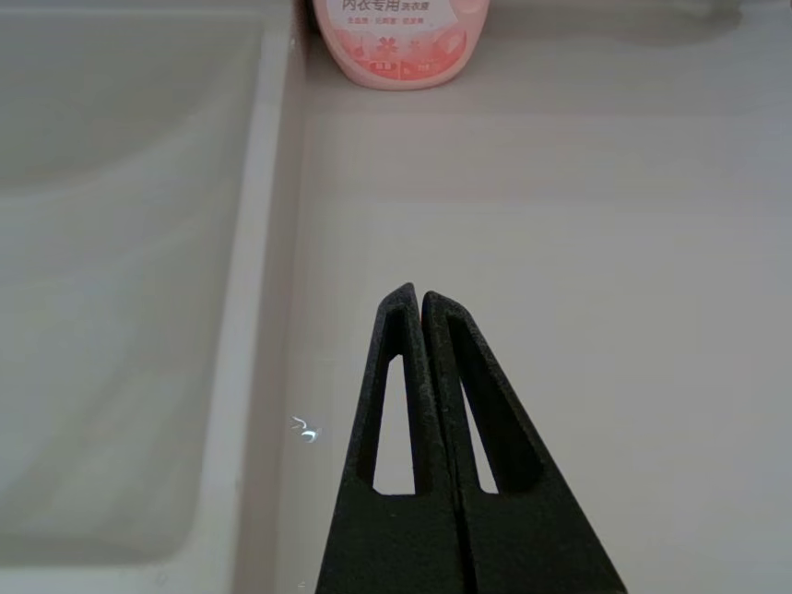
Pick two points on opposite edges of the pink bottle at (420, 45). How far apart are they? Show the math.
Actual size ≈ 9.3 cm
Edge pixels: (327, 45), (475, 45)
Apparent size = 475 - 327 = 148 px
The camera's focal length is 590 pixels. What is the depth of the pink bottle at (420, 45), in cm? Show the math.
Depth = focal length × actual size / apparent size = 590 × 9.3 / 148 = 37.1 cm
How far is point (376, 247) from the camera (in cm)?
33.3
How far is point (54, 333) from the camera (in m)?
0.351
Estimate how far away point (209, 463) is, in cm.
20.8
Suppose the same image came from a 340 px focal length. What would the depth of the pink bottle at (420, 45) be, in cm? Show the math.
Depth = focal length × actual size / apparent size = 340 × 9.3 / 148 = 21.4 cm
